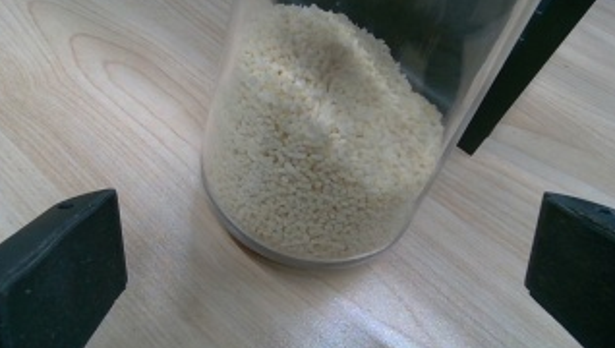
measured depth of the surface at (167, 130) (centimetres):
15.5
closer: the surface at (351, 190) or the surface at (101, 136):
surface at (351, 190)
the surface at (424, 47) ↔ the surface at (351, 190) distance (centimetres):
3.7
